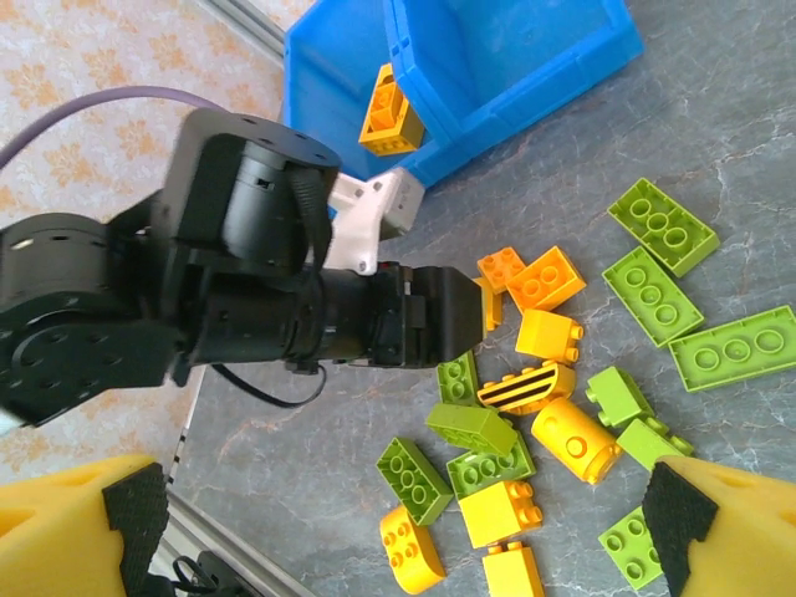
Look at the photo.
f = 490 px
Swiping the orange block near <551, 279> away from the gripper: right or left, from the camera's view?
Right.
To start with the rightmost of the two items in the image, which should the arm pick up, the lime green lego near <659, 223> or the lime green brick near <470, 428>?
The lime green lego.
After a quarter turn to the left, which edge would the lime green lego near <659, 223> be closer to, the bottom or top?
Top.
